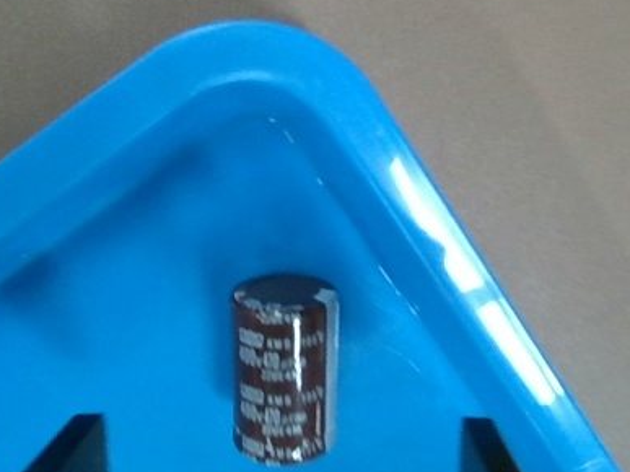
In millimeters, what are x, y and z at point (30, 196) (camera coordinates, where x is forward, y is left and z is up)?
(143, 64, 9)

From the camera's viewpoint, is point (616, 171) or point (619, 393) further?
point (619, 393)

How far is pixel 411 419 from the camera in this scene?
20.2 cm

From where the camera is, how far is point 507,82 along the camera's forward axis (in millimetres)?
179

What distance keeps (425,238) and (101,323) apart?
9.6cm

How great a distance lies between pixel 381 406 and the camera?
200 millimetres

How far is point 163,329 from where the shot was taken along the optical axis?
0.610 feet

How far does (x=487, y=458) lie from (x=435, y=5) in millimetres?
117

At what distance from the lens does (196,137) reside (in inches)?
6.69

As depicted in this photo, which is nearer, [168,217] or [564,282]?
[168,217]

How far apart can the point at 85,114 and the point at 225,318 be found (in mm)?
74

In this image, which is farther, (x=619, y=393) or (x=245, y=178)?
(x=619, y=393)

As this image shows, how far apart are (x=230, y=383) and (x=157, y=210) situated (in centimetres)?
5.8

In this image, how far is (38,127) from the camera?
0.171m

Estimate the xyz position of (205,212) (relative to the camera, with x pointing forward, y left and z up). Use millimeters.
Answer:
(177, 30, 7)

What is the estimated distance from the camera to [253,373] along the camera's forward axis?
0.169 m

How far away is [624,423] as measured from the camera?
0.216 meters

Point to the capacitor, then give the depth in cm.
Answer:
(282,368), 16.7 cm
